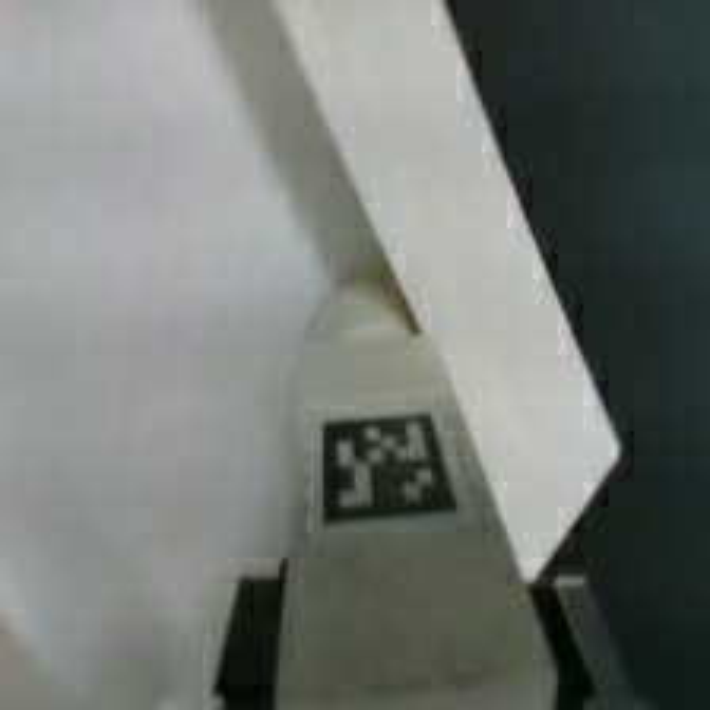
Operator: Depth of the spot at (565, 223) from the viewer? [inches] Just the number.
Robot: 6
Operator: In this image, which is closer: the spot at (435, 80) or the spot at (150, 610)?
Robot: spot at (435, 80)
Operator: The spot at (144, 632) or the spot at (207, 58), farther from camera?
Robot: spot at (144, 632)
